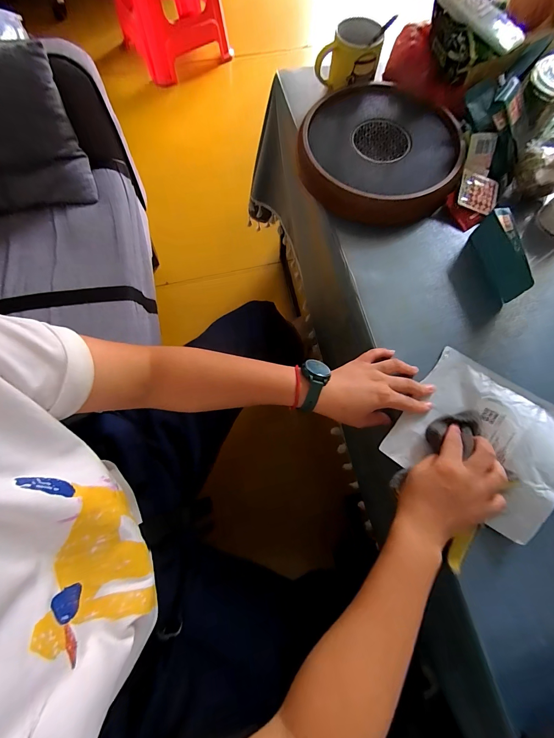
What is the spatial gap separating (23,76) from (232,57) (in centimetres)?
128.2

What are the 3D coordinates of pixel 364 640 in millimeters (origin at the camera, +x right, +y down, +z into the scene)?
(78, 243, 277)

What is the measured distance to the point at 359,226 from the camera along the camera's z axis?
518mm

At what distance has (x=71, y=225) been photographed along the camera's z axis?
756mm

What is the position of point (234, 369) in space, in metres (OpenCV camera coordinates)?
(-0.050, 0.000, 0.366)

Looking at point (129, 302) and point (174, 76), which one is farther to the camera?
point (174, 76)

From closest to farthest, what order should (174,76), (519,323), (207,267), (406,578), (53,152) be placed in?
(406,578) < (519,323) < (53,152) < (207,267) < (174,76)

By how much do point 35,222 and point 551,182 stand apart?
103.6 cm

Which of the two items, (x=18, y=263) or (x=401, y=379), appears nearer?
(x=401, y=379)

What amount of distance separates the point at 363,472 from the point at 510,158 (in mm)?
626

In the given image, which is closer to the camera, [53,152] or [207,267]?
[53,152]

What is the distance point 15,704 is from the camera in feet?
0.571

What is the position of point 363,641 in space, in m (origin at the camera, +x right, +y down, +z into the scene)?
(0.077, 0.243, 0.277)

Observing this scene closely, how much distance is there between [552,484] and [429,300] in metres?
0.273

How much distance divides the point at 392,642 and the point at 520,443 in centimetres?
25.8

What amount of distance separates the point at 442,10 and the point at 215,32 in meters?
1.322

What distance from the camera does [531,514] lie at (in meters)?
0.343

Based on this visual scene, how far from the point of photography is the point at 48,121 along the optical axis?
2.159 feet

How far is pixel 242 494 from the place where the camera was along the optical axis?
866 mm

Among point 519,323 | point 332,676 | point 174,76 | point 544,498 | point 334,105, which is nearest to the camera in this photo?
point 332,676

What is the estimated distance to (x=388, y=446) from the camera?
0.397 m

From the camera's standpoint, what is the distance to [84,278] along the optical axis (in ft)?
2.364

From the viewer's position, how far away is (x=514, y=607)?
0.404 metres
